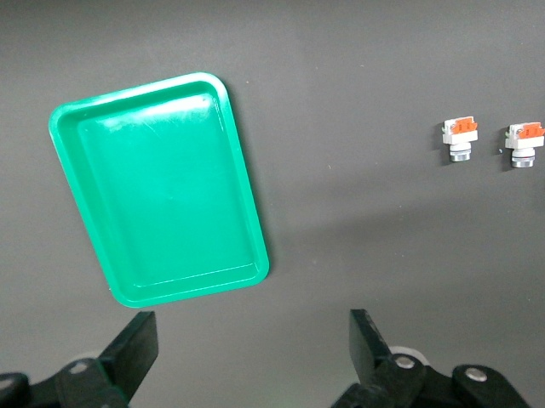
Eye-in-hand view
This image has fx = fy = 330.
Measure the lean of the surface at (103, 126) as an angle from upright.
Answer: Roughly 90 deg
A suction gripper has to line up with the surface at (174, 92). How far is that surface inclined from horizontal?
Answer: Roughly 59 deg
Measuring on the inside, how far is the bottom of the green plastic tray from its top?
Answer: Roughly 2.8 cm
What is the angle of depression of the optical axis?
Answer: Roughly 76 deg
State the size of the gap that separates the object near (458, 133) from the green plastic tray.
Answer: Roughly 29.4 cm
